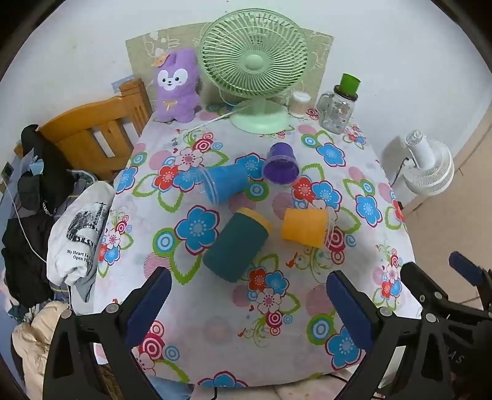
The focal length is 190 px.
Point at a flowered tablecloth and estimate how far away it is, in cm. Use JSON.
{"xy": [215, 332], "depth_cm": 25.9}
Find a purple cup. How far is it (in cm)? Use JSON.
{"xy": [280, 165], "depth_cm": 40.4}
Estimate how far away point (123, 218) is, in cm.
34.3
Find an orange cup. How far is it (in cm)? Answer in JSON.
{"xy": [304, 227], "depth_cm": 29.1}
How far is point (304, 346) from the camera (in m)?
0.25
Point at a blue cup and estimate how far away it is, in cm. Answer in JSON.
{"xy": [226, 183], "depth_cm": 31.8}
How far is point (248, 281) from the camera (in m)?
0.30
